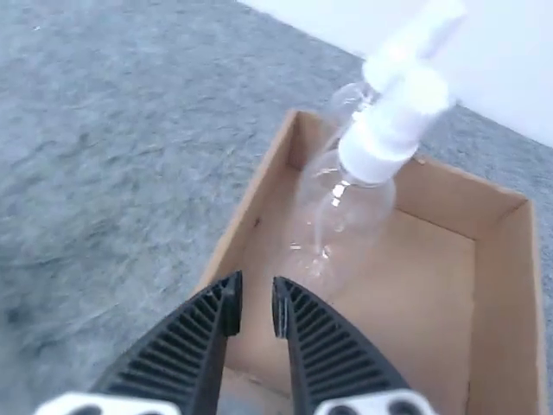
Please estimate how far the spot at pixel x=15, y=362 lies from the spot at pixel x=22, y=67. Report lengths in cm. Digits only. 20.5
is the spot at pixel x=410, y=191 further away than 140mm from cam Yep
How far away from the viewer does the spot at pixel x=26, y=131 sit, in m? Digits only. 0.247
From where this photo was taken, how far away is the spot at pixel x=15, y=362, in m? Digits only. 0.181
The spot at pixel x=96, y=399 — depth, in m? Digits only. 0.074
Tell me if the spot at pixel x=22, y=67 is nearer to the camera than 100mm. Nope
